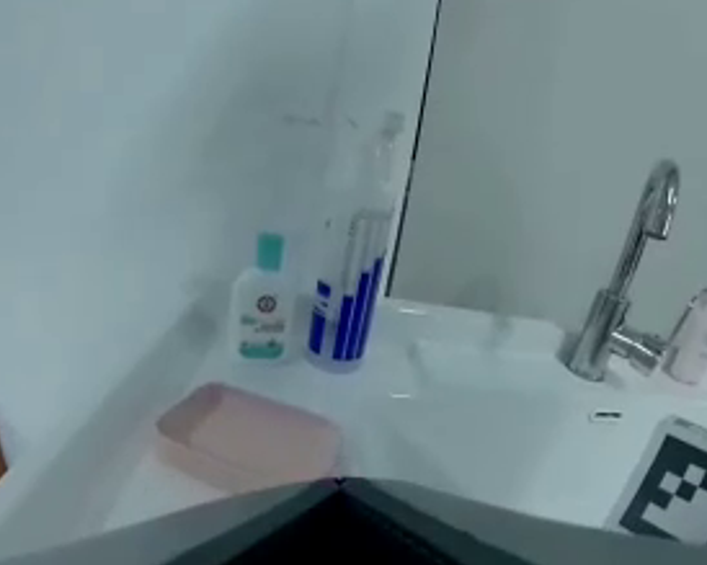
Between the point at 39,290 and the point at 99,452, the greater distance from the camera belongs to the point at 39,290.
The real-world distance between the point at 468,70 and the point at 336,383 is approximately 0.504 m.
A straight line from the point at 39,290 to the point at 267,194 would be 0.357 m long.
